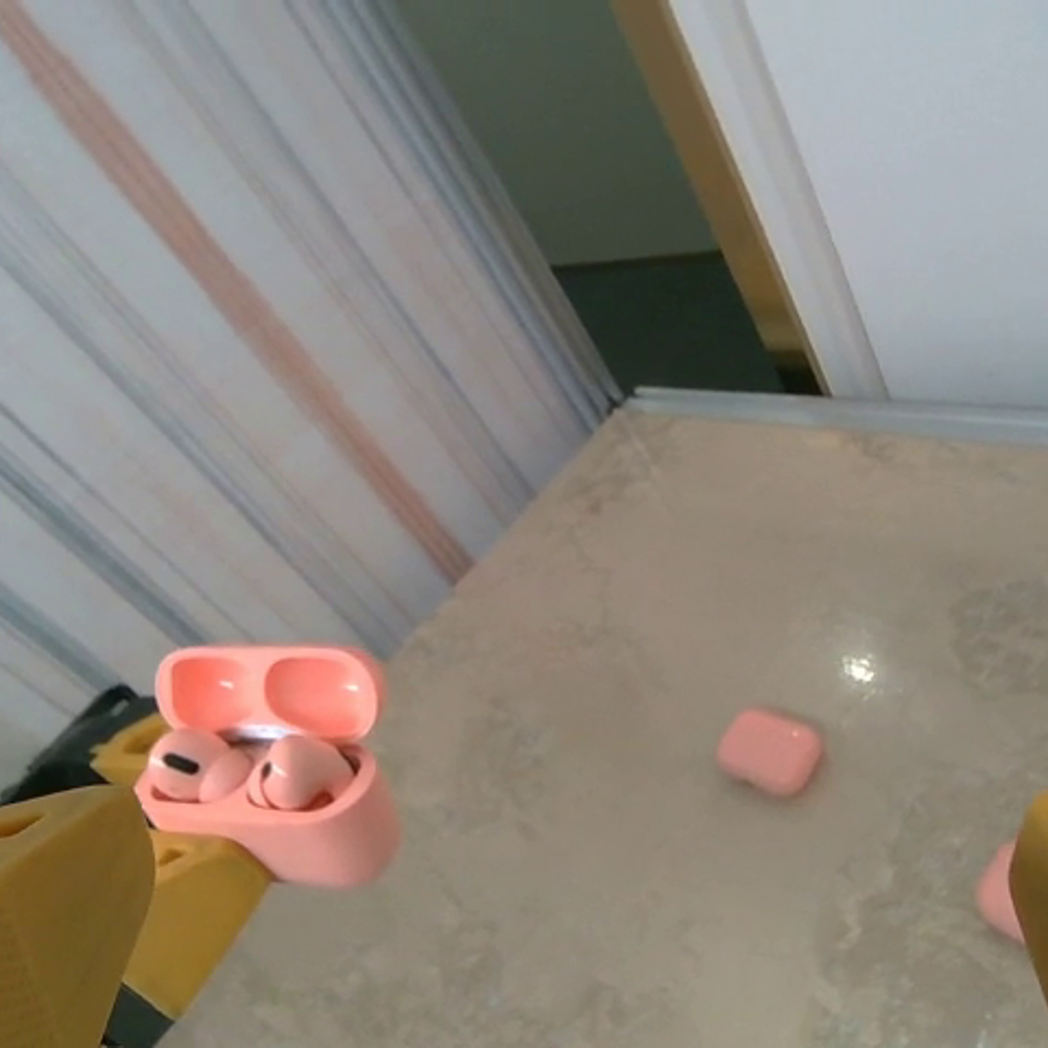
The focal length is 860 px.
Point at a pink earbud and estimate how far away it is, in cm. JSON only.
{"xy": [304, 769], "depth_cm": 17.6}
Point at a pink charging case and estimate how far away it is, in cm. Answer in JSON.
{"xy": [265, 693], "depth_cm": 19.3}
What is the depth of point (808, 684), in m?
0.545
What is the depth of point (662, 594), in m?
0.676
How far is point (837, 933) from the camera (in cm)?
42.8
